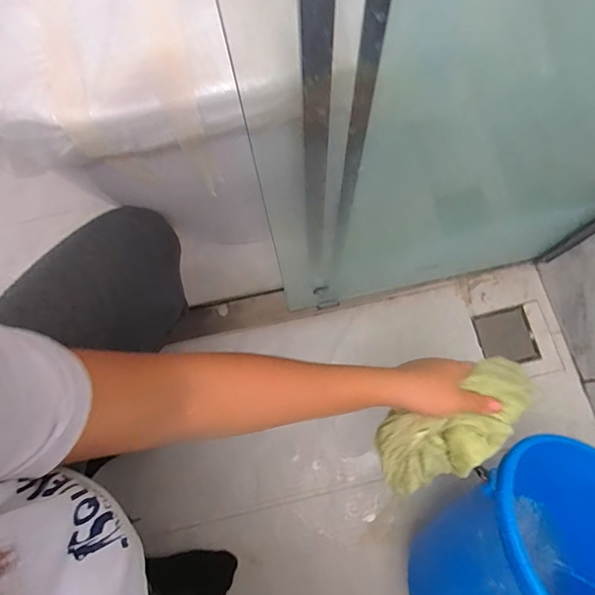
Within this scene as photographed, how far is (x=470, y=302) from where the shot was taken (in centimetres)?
76.9

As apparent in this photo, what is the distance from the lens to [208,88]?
335 mm

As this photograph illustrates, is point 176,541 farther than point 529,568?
Yes

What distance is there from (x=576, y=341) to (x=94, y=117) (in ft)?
2.44

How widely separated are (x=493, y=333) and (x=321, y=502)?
1.351ft

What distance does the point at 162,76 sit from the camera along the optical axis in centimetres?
33.2

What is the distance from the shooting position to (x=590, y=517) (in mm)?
538

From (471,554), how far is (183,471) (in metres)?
0.44

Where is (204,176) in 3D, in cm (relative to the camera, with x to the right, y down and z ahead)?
(-9.6, -12.6, 44.7)

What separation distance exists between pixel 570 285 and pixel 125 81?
2.276 feet

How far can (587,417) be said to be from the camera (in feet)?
2.29

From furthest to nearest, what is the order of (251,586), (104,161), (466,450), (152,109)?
(251,586) → (466,450) → (104,161) → (152,109)

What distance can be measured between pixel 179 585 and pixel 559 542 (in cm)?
53.1

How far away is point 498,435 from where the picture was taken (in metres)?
0.44

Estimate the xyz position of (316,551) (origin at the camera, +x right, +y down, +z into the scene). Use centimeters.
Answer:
(2.9, 39.2, 66.4)

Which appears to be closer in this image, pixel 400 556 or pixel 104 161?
pixel 104 161

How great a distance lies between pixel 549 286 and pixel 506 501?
448 mm

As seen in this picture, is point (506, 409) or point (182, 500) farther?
point (182, 500)

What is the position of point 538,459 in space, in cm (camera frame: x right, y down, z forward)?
(32.9, 22.1, 58.7)

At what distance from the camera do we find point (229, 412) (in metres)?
0.36

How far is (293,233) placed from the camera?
548 mm

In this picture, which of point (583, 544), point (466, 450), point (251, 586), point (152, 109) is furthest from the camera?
point (251, 586)

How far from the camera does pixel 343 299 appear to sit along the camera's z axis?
28.75 inches
